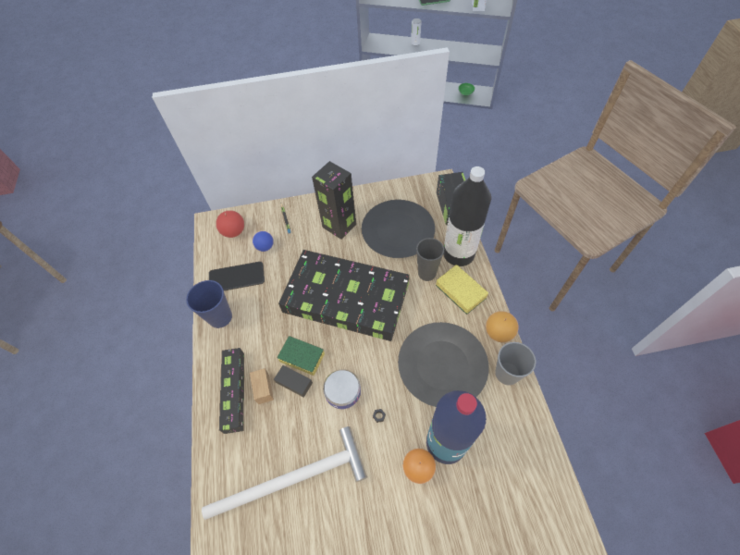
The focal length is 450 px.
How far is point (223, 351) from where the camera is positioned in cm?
107.3

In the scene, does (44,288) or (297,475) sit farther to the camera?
(44,288)

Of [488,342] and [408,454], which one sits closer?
[408,454]

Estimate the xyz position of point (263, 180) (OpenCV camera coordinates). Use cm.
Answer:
(-36.2, -32.8, 152.8)

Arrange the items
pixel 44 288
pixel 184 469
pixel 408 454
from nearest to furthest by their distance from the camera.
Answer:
1. pixel 408 454
2. pixel 184 469
3. pixel 44 288

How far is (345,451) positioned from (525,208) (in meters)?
1.787

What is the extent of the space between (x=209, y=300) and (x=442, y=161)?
1771mm

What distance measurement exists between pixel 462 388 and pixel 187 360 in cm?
139.0

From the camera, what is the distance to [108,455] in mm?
1780

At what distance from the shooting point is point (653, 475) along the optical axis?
166.8cm

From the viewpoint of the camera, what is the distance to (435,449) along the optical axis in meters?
0.895

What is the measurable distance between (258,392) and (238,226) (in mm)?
481

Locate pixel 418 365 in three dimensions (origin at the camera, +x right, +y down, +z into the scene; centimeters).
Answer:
(11.5, 21.0, 107.1)

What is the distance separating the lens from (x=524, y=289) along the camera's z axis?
2.094 meters

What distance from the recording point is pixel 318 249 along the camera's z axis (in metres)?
1.263

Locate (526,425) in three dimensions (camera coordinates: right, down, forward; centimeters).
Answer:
(34.6, 32.6, 99.5)

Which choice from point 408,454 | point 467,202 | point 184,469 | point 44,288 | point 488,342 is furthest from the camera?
point 44,288

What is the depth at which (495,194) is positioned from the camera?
94.46 inches

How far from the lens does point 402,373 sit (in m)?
1.052

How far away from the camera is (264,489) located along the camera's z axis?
92.4 centimetres

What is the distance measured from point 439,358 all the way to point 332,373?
0.258m

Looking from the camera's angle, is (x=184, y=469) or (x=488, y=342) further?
(x=184, y=469)

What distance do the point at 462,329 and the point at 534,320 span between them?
3.422 ft
